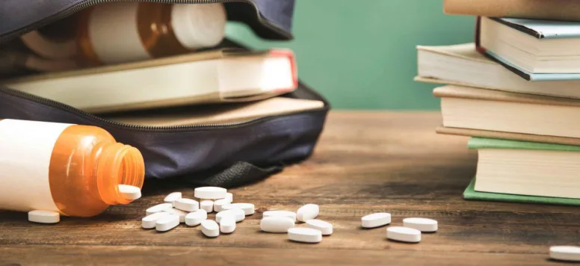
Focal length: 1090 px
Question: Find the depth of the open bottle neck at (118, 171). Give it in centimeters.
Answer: 58.4 centimeters

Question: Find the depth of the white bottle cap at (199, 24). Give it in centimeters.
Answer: 66.5 centimeters

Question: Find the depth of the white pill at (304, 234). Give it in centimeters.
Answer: 55.3 centimeters

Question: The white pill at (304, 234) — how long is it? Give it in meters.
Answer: 0.017 meters

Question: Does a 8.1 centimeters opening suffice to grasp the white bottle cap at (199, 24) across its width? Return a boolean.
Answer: true

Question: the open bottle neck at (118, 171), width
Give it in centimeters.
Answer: 3.3 centimeters

